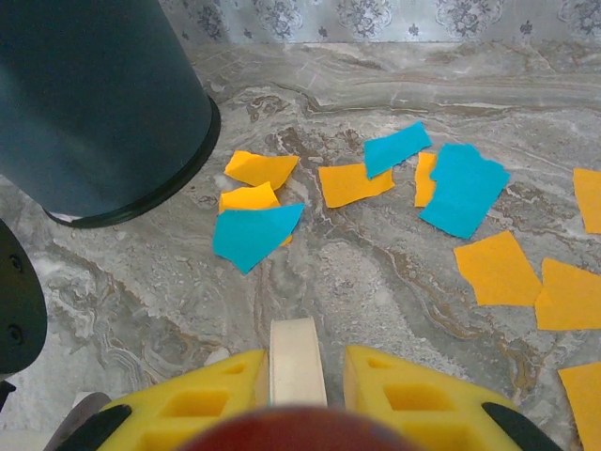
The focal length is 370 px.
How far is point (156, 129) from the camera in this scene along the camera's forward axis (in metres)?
0.346

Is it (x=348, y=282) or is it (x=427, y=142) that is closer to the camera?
(x=348, y=282)

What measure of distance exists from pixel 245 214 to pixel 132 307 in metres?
0.125

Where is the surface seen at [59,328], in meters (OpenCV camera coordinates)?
(-0.212, 0.090, 0.318)

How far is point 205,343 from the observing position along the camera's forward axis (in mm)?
278

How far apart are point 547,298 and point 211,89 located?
1.434 ft

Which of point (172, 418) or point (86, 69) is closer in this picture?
point (172, 418)

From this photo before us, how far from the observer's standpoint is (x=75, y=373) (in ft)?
0.947

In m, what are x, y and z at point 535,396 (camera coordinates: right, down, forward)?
(0.135, 0.099, 0.210)

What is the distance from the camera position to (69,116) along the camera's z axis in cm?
29.2

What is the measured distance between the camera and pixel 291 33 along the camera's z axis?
0.492 m

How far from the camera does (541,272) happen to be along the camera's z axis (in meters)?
0.249

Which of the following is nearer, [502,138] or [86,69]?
[86,69]

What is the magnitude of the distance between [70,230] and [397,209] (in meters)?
0.338

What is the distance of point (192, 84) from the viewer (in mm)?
387

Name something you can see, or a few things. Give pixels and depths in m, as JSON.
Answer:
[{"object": "dark bin", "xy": [95, 93], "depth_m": 0.295}, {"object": "table", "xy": [357, 272], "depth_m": 0.282}, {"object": "paper scraps", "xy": [464, 192], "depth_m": 0.299}]

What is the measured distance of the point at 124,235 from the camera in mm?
365

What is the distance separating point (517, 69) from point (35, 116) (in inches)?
17.36
